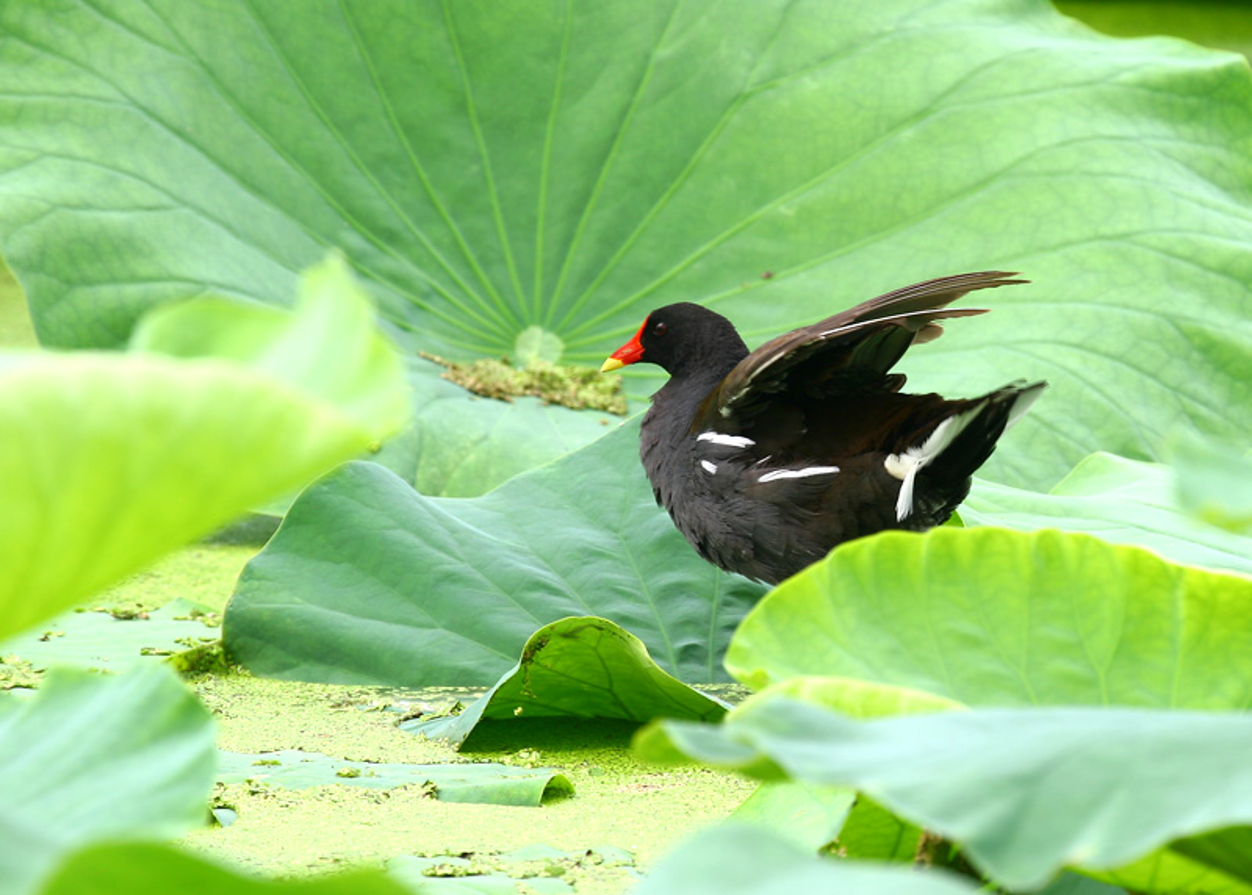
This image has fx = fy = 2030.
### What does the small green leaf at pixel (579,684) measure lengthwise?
0.17 m

